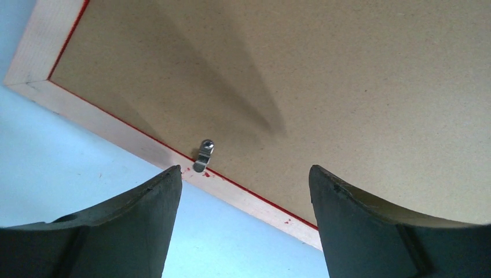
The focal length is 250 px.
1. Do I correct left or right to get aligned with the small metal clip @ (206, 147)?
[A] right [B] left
B
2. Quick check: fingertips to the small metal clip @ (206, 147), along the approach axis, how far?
18 mm
